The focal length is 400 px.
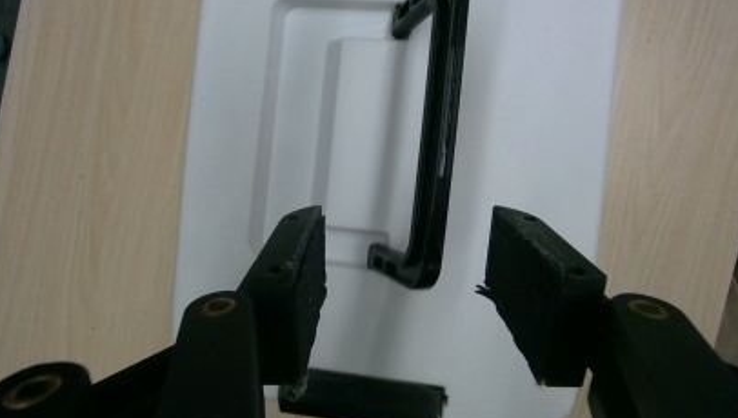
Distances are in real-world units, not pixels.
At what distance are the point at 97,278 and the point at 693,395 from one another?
1.293 feet

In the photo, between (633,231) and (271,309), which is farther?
(633,231)

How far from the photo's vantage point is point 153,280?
1.074 ft

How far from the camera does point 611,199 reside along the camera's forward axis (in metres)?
0.288

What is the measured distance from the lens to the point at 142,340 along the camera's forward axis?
1.077 ft

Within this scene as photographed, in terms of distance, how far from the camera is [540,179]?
15.9 cm

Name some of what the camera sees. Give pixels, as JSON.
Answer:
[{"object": "handle", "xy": [437, 148]}]

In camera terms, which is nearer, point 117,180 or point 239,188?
point 239,188

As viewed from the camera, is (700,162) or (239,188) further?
(700,162)

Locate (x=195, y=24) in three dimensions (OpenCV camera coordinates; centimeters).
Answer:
(-14.1, -15.0, 32.1)

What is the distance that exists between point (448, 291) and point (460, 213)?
32 millimetres

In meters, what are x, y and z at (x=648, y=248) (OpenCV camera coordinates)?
(0.205, 0.029, 0.285)

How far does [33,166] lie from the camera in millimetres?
339

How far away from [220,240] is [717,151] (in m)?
0.337

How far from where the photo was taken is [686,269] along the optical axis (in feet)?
0.926

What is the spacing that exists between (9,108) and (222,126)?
11.76 inches

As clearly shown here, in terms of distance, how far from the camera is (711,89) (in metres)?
0.280

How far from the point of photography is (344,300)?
16.4 cm
